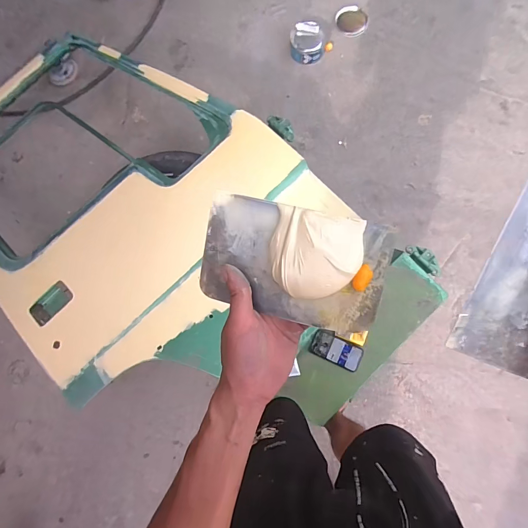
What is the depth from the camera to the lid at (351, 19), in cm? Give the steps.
Edges: (334, 21), (368, 21)
Actual span across the view ~ 15.3 cm
Span in the image = 368 - 334 = 34 px
Focal length ~ 340 px
Distance from the camera = focal length * actual span / span in the image = 340 * 15.3 / 34 = 153.0 cm
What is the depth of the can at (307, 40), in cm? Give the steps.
Edges: (307, 20), (307, 65)
Actual span across the view ~ 19.2 cm
Span in the image = 65 - 20 = 45 px
Distance from the camera = focal length * actual span / span in the image = 340 * 19.2 / 45 = 145.1 cm
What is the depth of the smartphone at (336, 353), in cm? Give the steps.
Edges: (312, 337), (360, 361)
Actual span across the view ~ 15.7 cm
Span in the image = sqrt((360 - 312)**2 + (361 - 337)**2) = 54 px
Distance from the camera = focal length * actual span / span in the image = 340 * 15.7 / 54 = 98.9 cm
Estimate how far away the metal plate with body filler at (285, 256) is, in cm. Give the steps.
Edges: (205, 242), (383, 285)
Actual span across the view ~ 16.7 cm
Span in the image = sqrt((383 - 205)**2 + (285 - 242)**2) = 183 px
Distance from the camera = focal length * actual span / span in the image = 340 * 16.7 / 183 = 31.0 cm
